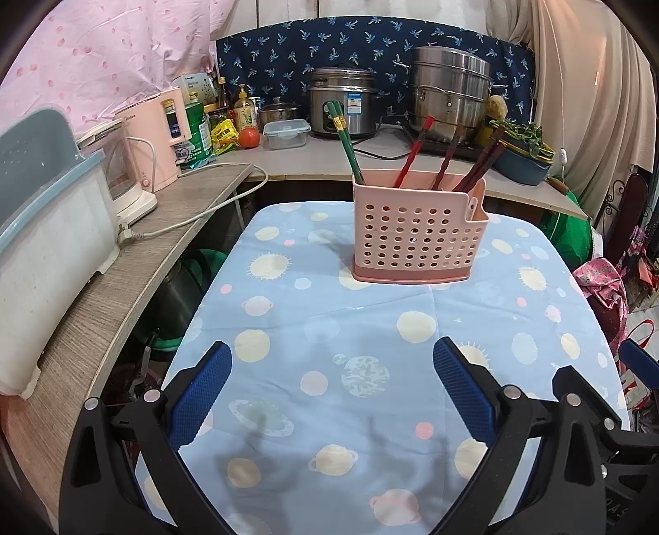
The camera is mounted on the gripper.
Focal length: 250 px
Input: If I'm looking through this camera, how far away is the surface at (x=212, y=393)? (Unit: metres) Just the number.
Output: 0.086
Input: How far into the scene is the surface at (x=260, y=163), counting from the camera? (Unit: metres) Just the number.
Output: 0.645
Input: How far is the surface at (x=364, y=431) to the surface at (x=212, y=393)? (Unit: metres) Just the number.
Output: 0.186
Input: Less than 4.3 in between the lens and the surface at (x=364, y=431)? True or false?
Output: false
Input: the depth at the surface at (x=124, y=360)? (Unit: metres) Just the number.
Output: 0.424
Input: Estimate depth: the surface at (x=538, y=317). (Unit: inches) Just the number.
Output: 11.0
